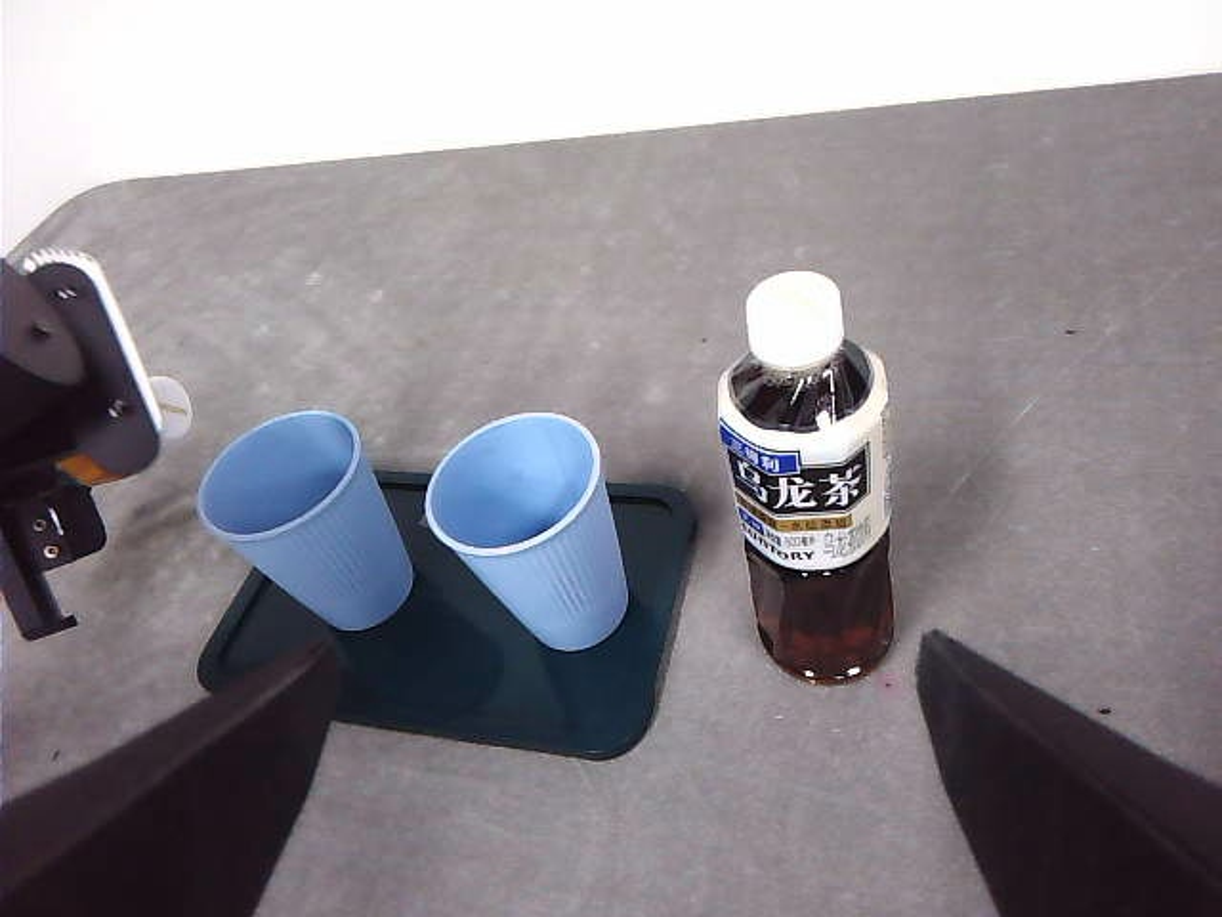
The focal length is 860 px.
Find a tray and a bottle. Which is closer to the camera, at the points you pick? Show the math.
Tray: at (451, 669), depth ≈ 44.8 cm
Bottle: at (804, 400), depth ≈ 28.0 cm
Compare the depths: 28.0 < 44.8
Answer: bottle
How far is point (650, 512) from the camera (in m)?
0.487
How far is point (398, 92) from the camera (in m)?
0.801
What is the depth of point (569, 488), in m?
0.425
